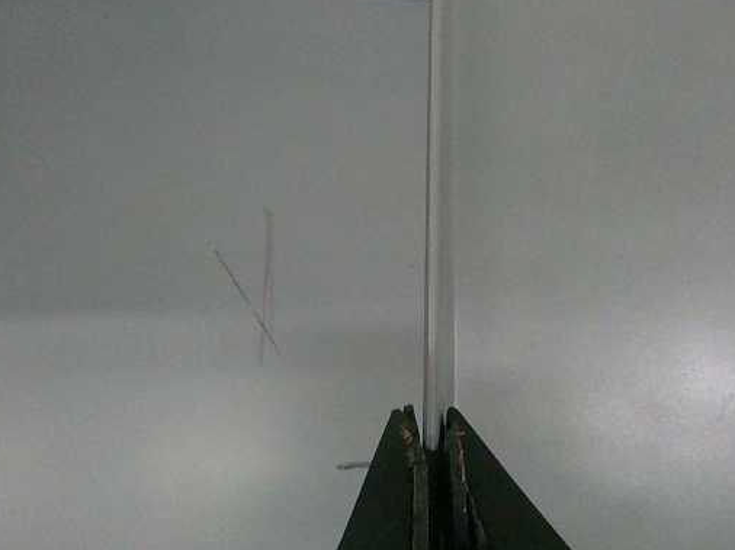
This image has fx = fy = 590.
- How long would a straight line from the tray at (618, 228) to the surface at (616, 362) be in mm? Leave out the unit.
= 29
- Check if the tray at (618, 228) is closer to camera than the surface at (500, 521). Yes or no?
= no
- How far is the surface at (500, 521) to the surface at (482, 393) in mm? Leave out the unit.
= 35
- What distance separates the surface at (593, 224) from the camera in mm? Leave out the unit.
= 123
